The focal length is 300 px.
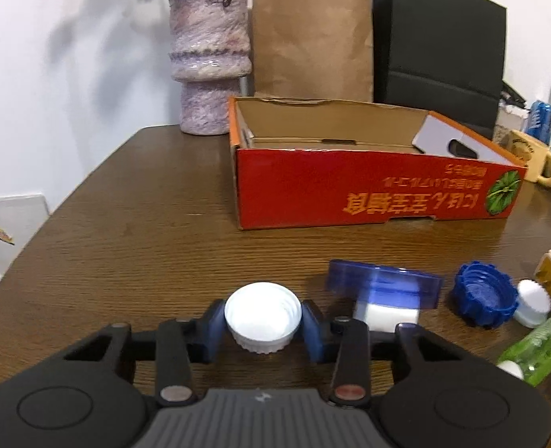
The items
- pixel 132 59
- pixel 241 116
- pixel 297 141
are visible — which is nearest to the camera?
pixel 241 116

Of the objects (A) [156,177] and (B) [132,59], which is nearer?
(A) [156,177]

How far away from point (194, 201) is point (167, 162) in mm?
117

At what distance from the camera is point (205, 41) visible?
0.360 meters

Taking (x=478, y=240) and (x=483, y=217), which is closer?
(x=478, y=240)

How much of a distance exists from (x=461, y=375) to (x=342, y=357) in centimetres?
3.5

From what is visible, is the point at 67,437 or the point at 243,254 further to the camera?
the point at 243,254

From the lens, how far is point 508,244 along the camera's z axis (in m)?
0.241

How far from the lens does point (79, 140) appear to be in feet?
1.795

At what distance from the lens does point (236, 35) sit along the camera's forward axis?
0.377 meters

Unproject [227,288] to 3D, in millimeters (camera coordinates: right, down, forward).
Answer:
(-31, 42, 188)

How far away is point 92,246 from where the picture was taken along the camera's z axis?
0.710 feet

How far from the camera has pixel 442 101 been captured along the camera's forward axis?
0.427 m

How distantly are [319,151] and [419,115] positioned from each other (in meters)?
0.332

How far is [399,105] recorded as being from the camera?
1.424 feet

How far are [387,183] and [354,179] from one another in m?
0.030

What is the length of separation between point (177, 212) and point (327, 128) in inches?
10.70

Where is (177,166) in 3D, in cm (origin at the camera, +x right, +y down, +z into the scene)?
(-12.1, -7.3, 35.3)

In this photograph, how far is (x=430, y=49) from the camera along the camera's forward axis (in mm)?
382

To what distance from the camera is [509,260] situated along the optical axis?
8.63 inches

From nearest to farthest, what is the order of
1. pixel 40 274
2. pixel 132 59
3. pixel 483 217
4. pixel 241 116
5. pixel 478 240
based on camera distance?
pixel 40 274
pixel 478 240
pixel 483 217
pixel 241 116
pixel 132 59

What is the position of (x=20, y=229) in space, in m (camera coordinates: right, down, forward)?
(-0.763, 0.009, 0.650)

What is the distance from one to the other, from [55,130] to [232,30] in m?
0.475
